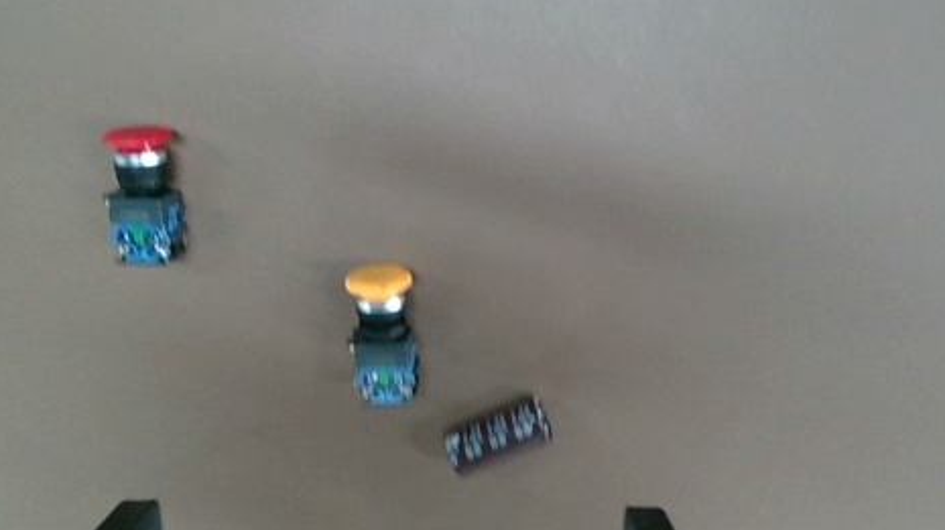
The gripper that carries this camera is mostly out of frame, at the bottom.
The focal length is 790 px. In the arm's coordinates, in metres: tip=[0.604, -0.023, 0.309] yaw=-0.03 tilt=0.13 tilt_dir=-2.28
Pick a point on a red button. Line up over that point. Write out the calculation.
Red button: at (143, 193)
Where the gripper would land: (472, 226)
Error right in the picture ≈ -0.189 m
Error up in the picture ≈ 0.024 m
Picture right, in the arm's axes = (cos(yaw), sin(yaw)) = (cos(-0.03), sin(-0.03)) = (1.000, -0.030)
Picture up, in the arm's axes = (-sin(yaw), cos(yaw)) = (0.030, 1.000)
Move = error right × picture right + error up × picture up = -0.189 × (1.000, -0.030) + 0.024 × (0.030, 1.000) = (-0.188, 0.030) m
Target = tip + move = (0.604, -0.023) + (-0.188, 0.030) = (0.416, 0.007) m
Distance to move = √((-0.188)² + 0.030²) = 0.190 m
Lined up before the move (within 0.02 m)? 0.190 ≥ 0.02, so no
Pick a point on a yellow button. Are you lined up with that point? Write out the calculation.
Yellow button: at (385, 332)
Where the gripper would land: (472, 226)
Error right in the picture ≈ -0.050 m
Error up in the picture ≈ -0.059 m
Picture right, in the arm's axes = (cos(yaw), sin(yaw)) = (cos(-0.03), sin(-0.03)) = (1.000, -0.030)
Picture up, in the arm's axes = (-sin(yaw), cos(yaw)) = (0.030, 1.000)
Move = error right × picture right + error up × picture up = -0.050 × (1.000, -0.030) + (-0.059) × (0.030, 1.000) = (-0.052, -0.057) m
Target = tip + move = (0.604, -0.023) + (-0.052, -0.057) = (0.552, -0.080) m
Distance to move = √((-0.052)² + (-0.057)²) = 0.077 m
Lined up (within 0.02 m)? 0.077 ≥ 0.02, so no
